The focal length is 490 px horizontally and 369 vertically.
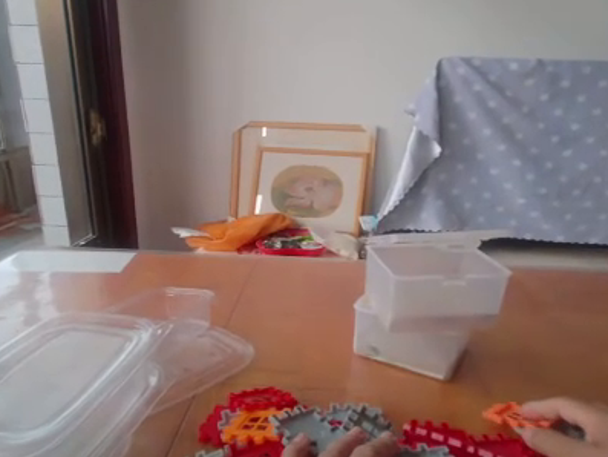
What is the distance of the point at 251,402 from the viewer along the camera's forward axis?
0.48 metres

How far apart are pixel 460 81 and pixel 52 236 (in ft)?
4.86

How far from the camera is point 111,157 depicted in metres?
1.51

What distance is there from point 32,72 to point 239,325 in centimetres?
132.2

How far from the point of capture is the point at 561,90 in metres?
1.31

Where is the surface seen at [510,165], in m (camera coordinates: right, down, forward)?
(0.610, -0.248, 1.421)

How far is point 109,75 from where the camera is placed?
140.7cm

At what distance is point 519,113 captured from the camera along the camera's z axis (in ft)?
4.40

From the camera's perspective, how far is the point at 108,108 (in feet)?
4.73

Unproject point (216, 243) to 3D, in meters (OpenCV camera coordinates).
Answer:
(-0.277, 0.060, 1.555)

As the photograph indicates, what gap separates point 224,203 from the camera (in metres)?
2.08

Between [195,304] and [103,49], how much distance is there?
45.89 inches

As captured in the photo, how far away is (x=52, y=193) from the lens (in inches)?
64.24

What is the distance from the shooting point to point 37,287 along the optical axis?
0.79 meters

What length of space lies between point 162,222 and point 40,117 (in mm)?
653

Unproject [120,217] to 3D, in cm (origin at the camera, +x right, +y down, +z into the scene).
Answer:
(-62.0, -5.2, 165.4)
